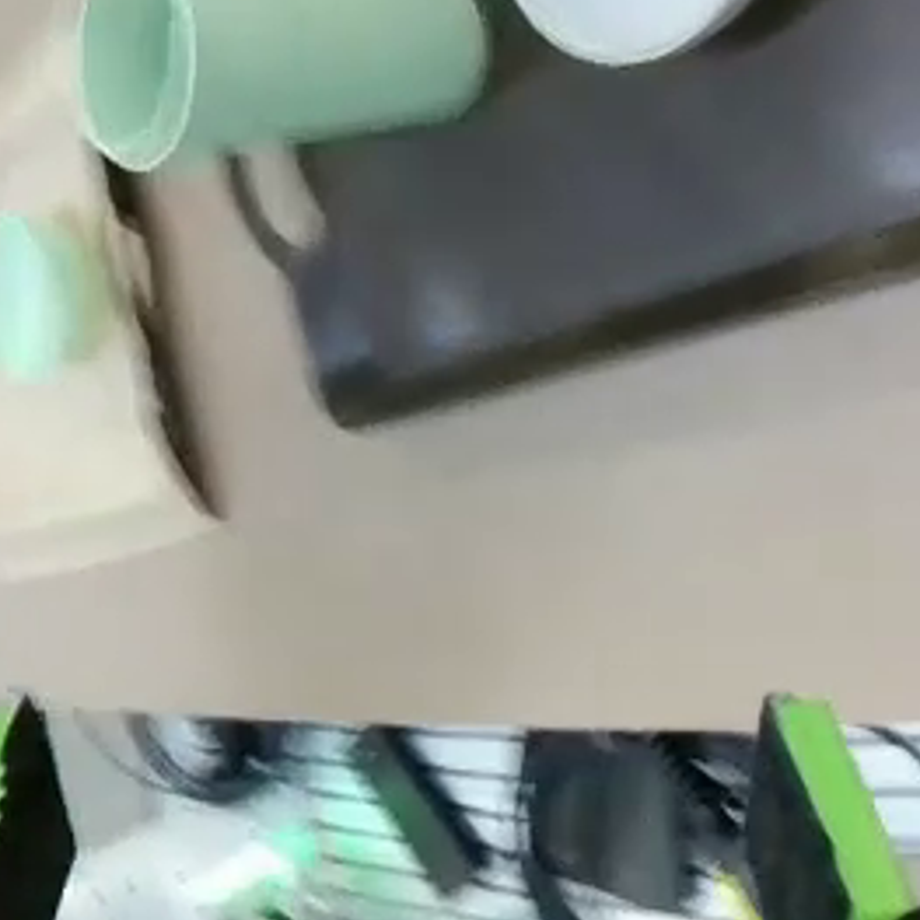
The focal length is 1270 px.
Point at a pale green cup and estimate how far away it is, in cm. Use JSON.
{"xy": [218, 43], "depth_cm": 43.0}
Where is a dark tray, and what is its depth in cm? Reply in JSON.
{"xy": [872, 131], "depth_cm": 41.0}
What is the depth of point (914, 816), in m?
0.600
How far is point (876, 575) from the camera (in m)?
0.442
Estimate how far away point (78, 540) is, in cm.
90.6
